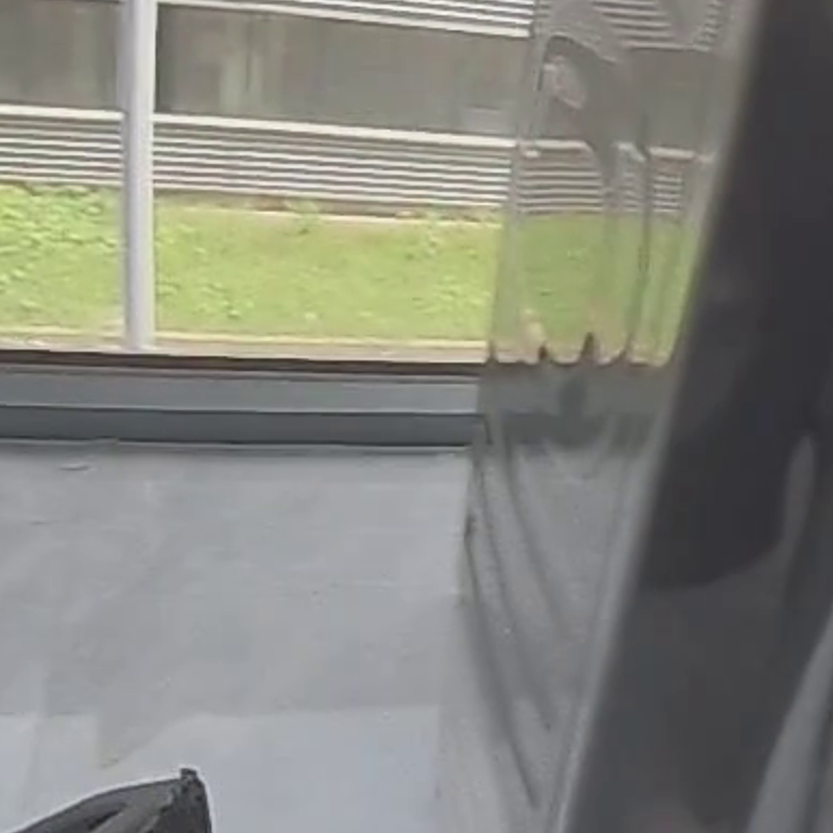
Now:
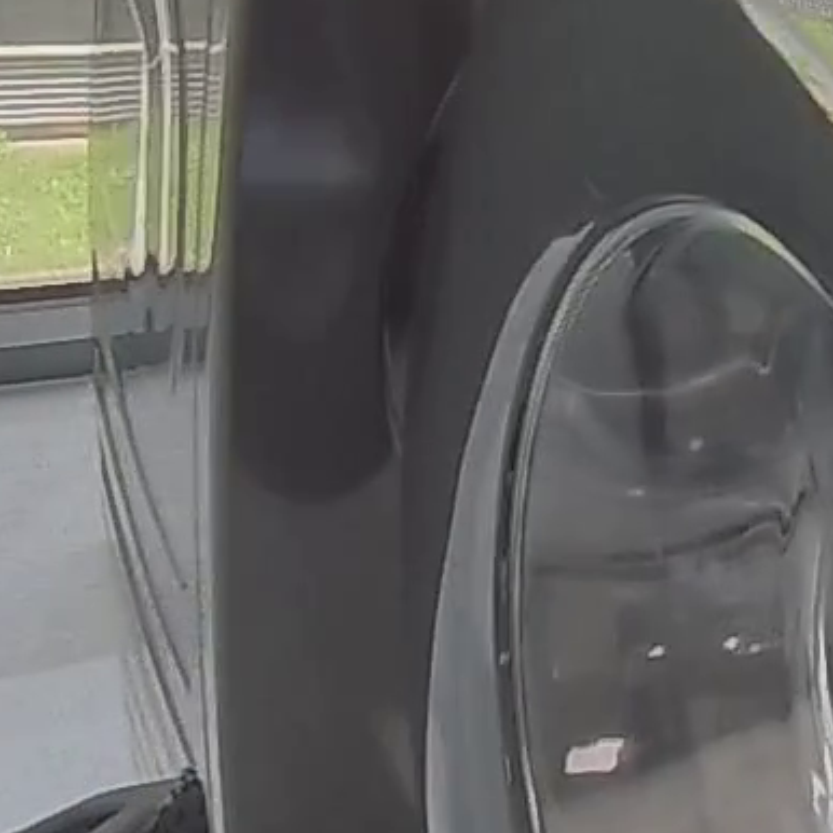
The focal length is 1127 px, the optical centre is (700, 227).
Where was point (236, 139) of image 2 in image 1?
[704, 275]
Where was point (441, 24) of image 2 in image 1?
out of view
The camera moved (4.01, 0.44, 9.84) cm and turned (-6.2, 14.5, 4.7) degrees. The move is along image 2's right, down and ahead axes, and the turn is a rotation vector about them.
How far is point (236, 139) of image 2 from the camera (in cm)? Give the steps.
Match in image 1: (704, 275)
Lens distortion: too large to triangulate
Depth ≈ 37.4 cm
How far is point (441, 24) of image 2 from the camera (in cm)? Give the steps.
Match in image 1: out of view, so can't triangulate
Depth ≈ 39.7 cm
